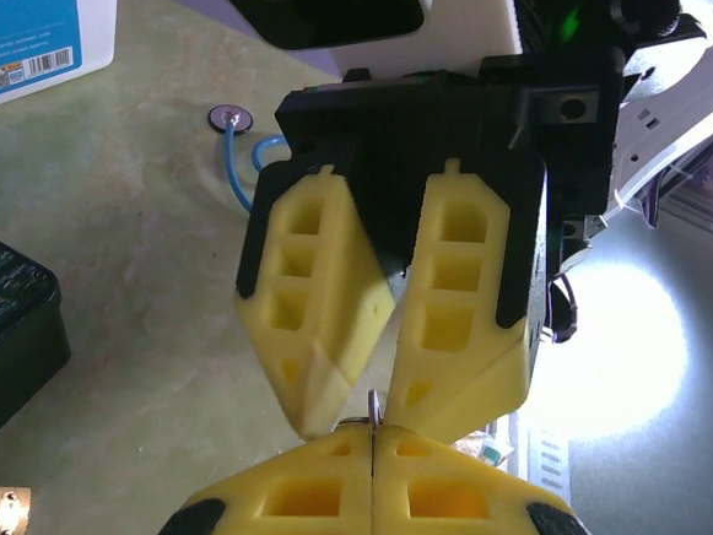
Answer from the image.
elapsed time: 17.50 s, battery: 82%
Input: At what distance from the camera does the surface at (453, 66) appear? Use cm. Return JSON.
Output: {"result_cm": 13.5}
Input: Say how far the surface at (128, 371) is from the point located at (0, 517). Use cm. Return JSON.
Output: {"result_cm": 10.5}
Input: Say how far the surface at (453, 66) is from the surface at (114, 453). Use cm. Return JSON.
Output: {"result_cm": 30.0}
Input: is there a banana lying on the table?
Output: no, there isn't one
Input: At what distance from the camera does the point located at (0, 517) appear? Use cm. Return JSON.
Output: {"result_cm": 24.9}
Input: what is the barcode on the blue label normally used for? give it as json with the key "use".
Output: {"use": "being scanned to identify a product"}
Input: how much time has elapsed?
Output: 17.50 s
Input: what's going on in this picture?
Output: two pairs of yellow gripper fingers meet around a small shiny metal thing above a mottled greenish-beige surface, with a bright light glowing on the right.
